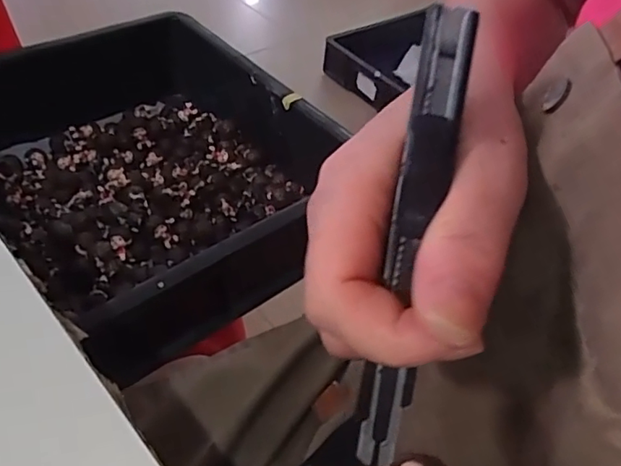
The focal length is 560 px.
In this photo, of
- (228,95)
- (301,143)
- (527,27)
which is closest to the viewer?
(527,27)

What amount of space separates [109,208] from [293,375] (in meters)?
0.309

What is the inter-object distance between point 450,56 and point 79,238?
51.4cm

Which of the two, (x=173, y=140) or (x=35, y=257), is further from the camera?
(x=173, y=140)

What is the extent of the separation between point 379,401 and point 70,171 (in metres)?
0.613

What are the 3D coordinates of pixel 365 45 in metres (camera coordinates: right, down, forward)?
(0.161, -0.548, 1.639)

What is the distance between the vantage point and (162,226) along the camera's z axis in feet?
1.994

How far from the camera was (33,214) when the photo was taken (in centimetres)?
62.9

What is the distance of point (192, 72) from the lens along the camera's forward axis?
82.4cm

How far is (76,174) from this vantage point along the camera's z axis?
2.210ft

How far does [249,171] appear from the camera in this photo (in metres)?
0.712

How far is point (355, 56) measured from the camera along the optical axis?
63.42 inches

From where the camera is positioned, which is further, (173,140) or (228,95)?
(228,95)

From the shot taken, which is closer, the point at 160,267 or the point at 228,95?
the point at 160,267

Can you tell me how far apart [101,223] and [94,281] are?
0.226 ft

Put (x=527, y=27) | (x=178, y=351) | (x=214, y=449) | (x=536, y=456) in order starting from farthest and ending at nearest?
(x=178, y=351), (x=214, y=449), (x=527, y=27), (x=536, y=456)

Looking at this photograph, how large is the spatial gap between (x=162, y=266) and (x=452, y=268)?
1.577 ft

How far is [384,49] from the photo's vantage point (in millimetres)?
1712

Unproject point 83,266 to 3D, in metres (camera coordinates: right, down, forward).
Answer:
(-0.230, 0.034, 0.574)

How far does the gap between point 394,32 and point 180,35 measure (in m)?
1.136

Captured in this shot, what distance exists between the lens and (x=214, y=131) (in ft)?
2.501

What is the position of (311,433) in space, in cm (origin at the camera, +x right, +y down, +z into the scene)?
(0.0, 13.0, 36.8)

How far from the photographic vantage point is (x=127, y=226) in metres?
0.589
